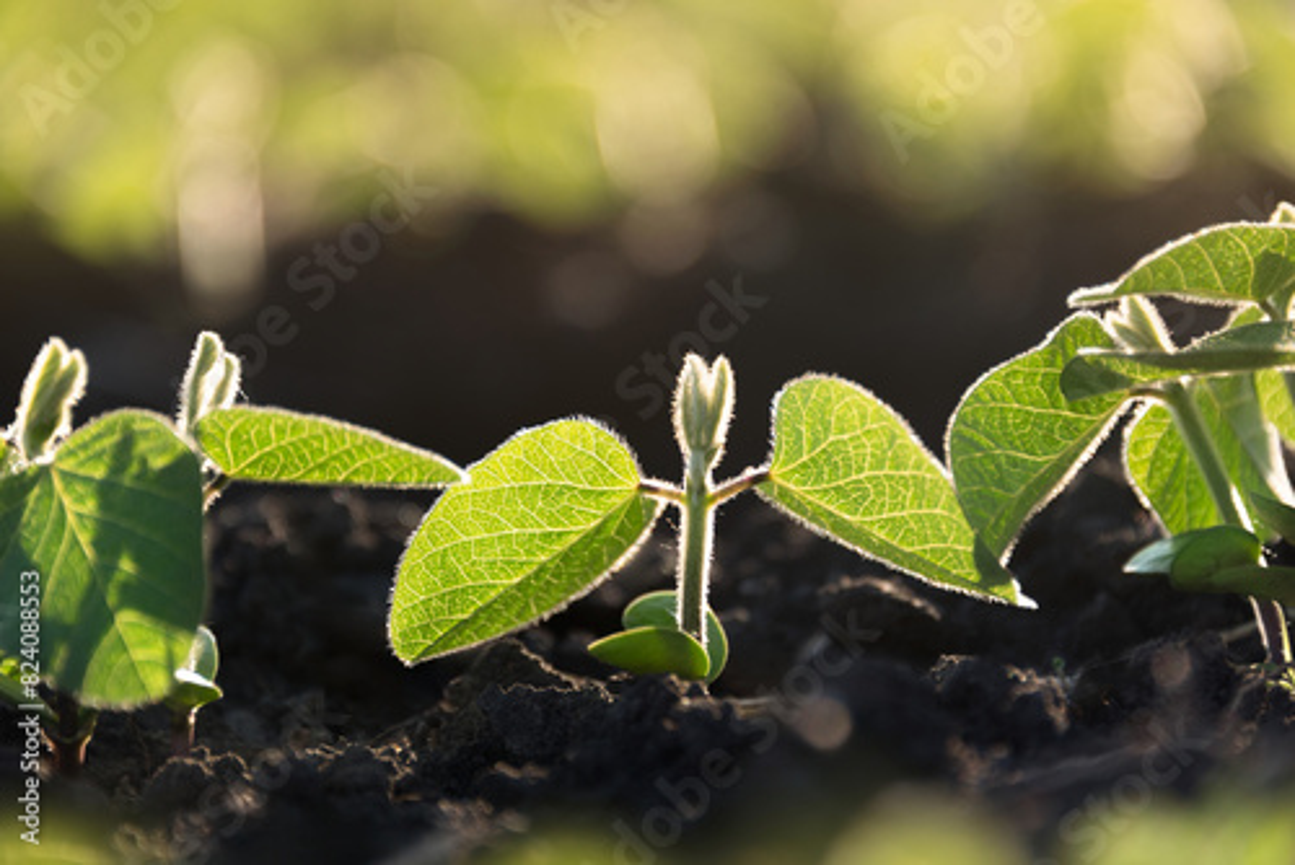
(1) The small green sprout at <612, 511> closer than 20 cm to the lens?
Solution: nope
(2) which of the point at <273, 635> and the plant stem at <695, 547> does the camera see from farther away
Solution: the point at <273, 635>
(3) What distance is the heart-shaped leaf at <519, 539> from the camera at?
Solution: approximately 34.0 cm
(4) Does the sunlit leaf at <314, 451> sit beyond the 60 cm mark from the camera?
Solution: nope
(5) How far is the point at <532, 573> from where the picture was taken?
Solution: approximately 34.2 cm
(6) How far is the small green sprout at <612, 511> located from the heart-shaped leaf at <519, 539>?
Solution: approximately 1.4 cm
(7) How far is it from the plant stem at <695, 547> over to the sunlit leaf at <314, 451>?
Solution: approximately 5.6 cm
